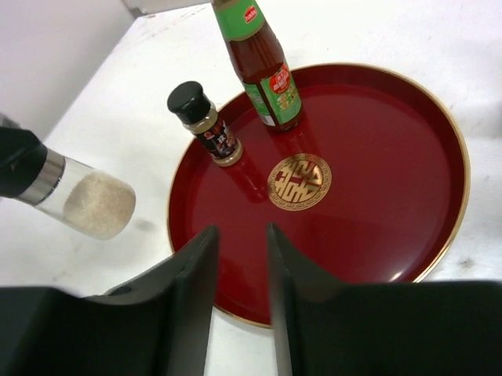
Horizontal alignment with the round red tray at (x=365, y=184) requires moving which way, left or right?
Right.
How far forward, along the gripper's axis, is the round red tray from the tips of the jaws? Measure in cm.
About 12 centimeters.
